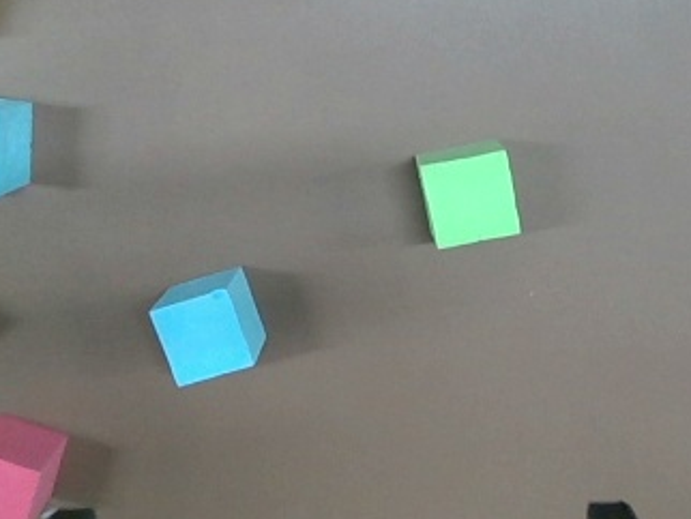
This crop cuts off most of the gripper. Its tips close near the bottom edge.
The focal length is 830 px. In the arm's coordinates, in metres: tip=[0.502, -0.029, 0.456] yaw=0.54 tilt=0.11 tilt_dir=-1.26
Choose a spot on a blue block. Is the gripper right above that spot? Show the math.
Blue block: at (207, 318)
Spot straight below the gripper: (394, 156)
Gap right in the image ≈ -0.133 m
Gap up in the image ≈ -0.105 m
Image right, in the arm's axes = (cos(yaw), sin(yaw)) = (cos(0.54), sin(0.54)) = (0.858, 0.514)
Image up, in the arm's axes = (-sin(yaw), cos(yaw)) = (-0.514, 0.858)
Move = gap right · image right + gap up · image up = -0.133 · (0.858, 0.514) + (-0.105) · (-0.514, 0.858) = (-0.060, -0.158) m
New position = tip + move = (0.502, -0.029) + (-0.060, -0.158) = (0.442, -0.187) m
Distance to move = √((-0.060)² + (-0.158)²) = 0.169 m
Lined up (within 0.02 m)? 0.169 ≥ 0.02, so no
